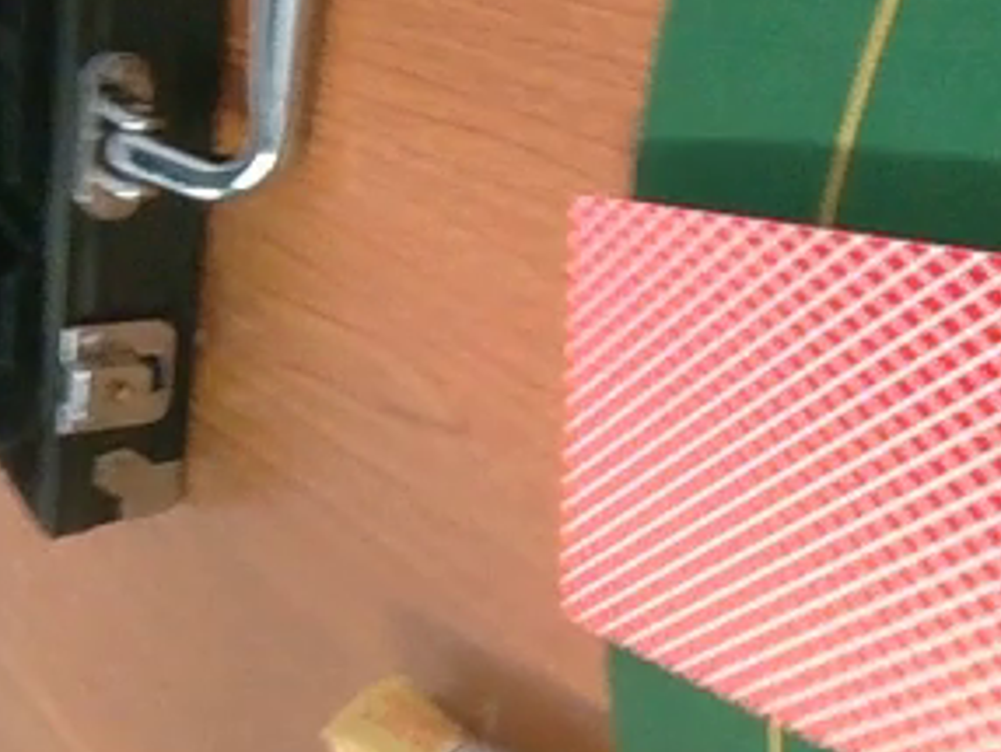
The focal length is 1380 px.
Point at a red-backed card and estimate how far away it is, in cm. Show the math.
Position in the image: (845, 442)
Endpoints: (794, 729), (862, 237)
Size in the image = √((862 − 794)² + (729 − 237)²) = 497 px
Physical size ≈ 6.3 cm
Depth = focal length × physical size ÷ size in the image = 1380 × 6.3 ÷ 497 = 17.5 cm
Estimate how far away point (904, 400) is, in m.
0.156
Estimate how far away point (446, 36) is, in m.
0.232
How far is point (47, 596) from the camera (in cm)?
43.3
